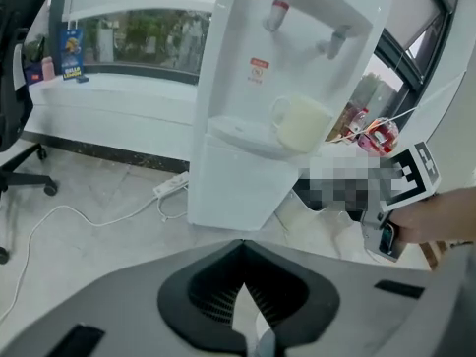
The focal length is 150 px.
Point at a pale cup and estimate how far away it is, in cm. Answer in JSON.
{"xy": [301, 122], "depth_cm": 24.9}
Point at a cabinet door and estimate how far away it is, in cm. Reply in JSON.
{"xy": [229, 186], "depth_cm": 42.7}
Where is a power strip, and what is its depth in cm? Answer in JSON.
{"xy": [171, 182], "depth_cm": 65.7}
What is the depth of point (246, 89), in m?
0.274
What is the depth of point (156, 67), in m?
0.656
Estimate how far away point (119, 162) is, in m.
0.669
